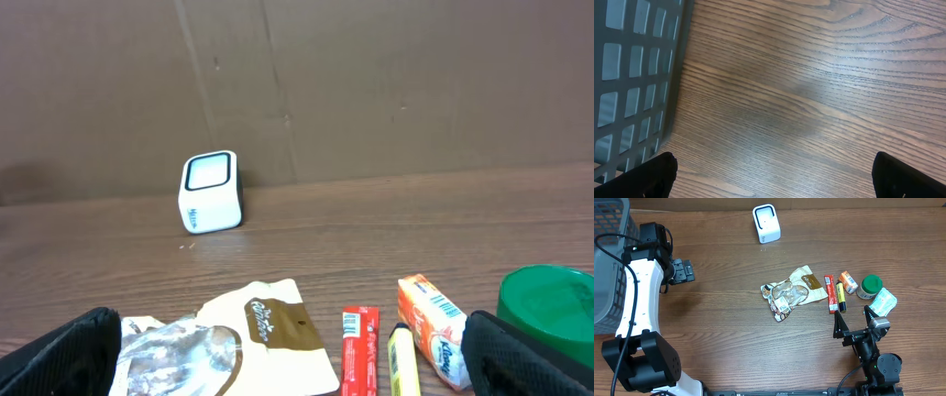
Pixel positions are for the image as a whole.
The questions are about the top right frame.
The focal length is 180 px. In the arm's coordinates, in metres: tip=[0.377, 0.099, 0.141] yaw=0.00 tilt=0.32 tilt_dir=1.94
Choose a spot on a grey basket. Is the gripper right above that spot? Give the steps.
Grey basket: at (627, 82)
Going straight down, the gripper lands at: (784, 107)
Offset right in the picture ≈ -0.120 m
Offset up in the picture ≈ 0.039 m
Picture right, in the arm's axes = (cos(yaw), sin(yaw)) = (cos(0.00), sin(0.00)) = (1.000, 0.000)
Picture up, in the arm's axes = (-sin(yaw), cos(yaw)) = (0.000, 1.000)
Move = offset right × picture right + offset up × picture up = -0.120 × (1.000, 0.000) + 0.039 × (0.000, 1.000) = (-0.120, 0.039) m
Target = tip + move = (0.377, 0.099) + (-0.120, 0.039) = (0.257, 0.138) m
Length of the move = √((-0.120)² + 0.039²) = 0.126 m
Lined up (within 0.02 m)? 0.126 ≥ 0.02, so no
